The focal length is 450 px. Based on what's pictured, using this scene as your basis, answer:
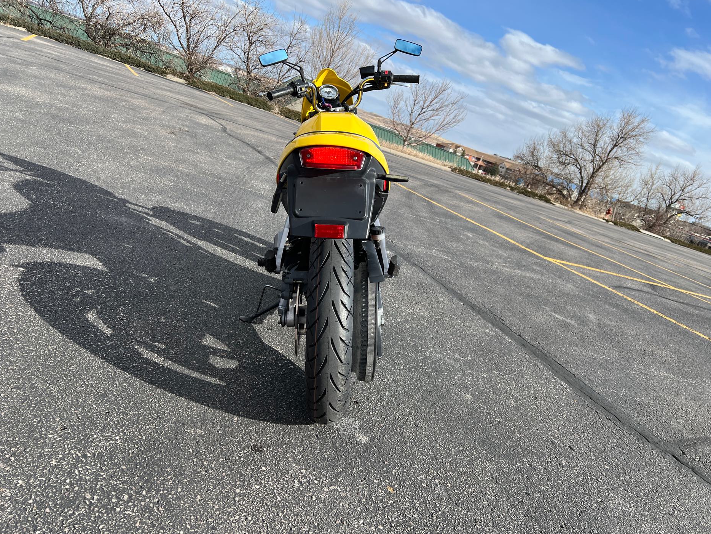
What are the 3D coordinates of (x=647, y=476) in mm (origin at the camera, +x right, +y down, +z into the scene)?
(1823, 1305, 2839)

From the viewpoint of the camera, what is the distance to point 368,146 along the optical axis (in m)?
2.48

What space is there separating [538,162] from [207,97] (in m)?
39.0

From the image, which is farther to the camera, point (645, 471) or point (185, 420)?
point (645, 471)

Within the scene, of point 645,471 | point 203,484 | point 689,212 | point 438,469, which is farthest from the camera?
point 689,212

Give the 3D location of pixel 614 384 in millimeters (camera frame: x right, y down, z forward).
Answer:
(2313, 1045, 4050)

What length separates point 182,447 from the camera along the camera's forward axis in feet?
7.20

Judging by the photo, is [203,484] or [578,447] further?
[578,447]

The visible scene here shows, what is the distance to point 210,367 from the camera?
284cm

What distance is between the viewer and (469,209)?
12.1 m

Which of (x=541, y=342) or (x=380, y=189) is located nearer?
(x=380, y=189)

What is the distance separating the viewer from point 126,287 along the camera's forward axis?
11.6ft

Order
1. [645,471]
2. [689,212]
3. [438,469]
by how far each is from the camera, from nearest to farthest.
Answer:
[438,469], [645,471], [689,212]

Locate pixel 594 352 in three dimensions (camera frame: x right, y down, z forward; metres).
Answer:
(2.44, 0.88, 4.64)

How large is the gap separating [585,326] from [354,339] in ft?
12.7

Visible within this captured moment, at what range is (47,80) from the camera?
1055cm

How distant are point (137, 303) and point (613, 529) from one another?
330 centimetres

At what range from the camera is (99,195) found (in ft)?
17.5

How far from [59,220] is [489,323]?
14.3 ft

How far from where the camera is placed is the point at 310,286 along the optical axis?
2328mm

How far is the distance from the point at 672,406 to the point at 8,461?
4.64 metres

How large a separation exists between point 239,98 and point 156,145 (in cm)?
2168

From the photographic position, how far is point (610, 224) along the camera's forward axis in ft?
95.4
